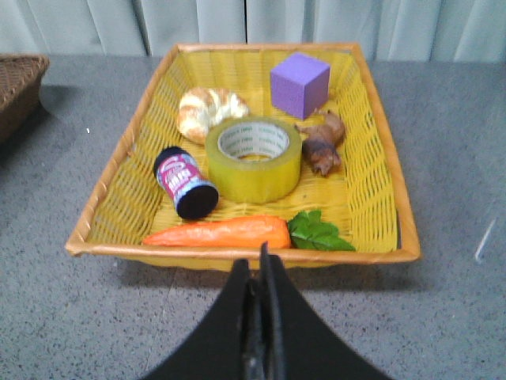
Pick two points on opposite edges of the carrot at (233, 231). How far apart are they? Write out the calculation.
Physical span ≈ 12.4 cm
Edge pixels: (160, 231), (288, 231)
Span in pixels = 288 − 160 = 128 px
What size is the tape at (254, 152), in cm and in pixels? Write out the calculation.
Physical span ≈ 10.0 cm
Edge pixels: (208, 159), (300, 159)
Span in pixels = 300 − 208 = 92 px
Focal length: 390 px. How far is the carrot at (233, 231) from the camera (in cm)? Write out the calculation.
Distance = focal length × physical span / span in pixels = 390 × 12.4 / 128 = 37.8 cm
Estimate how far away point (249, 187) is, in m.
0.415
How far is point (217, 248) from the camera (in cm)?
31.3
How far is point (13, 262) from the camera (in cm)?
39.5
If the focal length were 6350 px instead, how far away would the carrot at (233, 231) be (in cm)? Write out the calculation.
Distance = focal length × physical span / span in pixels = 6350 × 12.4 / 128 = 615.2 cm
